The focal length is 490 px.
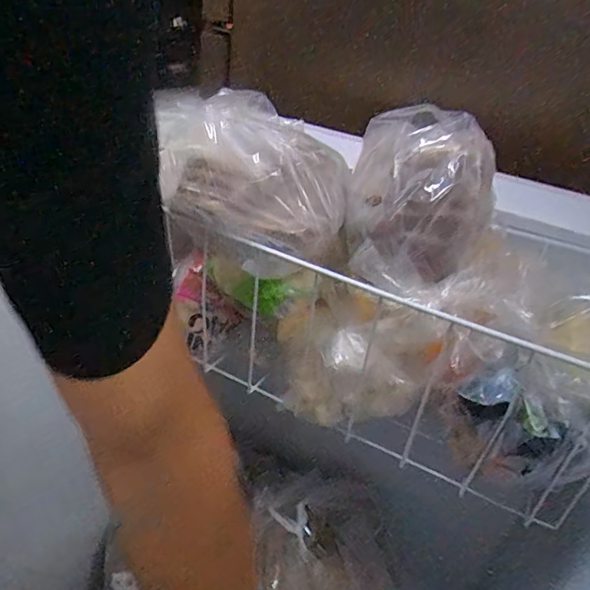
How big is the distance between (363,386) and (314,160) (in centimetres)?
21.8

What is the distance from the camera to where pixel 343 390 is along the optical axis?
46.4 cm

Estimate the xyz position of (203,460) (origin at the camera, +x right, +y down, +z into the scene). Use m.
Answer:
(-0.105, 0.190, 0.561)

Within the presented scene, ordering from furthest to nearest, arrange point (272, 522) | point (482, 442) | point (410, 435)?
point (272, 522)
point (410, 435)
point (482, 442)

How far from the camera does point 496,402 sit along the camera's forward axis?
379 millimetres

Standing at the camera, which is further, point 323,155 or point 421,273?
point 323,155

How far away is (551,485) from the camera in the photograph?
1.320 ft

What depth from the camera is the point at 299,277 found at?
0.465 metres

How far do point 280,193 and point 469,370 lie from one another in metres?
0.221

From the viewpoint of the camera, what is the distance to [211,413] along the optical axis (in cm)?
55.8

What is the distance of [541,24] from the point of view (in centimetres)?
28.6

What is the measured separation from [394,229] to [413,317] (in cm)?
8.0

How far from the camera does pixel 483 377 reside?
15.61 inches

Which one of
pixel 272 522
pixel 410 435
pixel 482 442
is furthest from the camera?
pixel 272 522

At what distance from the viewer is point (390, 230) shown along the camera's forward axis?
0.434 m

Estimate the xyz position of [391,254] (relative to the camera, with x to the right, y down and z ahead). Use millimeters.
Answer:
(87, -36, 440)

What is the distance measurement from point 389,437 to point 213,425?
0.674 feet

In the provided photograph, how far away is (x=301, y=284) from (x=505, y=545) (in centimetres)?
31.6

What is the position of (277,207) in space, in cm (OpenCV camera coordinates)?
(-1.5, -7.8, 43.1)

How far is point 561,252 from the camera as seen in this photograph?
1.689 feet

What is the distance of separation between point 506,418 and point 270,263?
0.238 meters

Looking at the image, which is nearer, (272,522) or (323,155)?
(323,155)
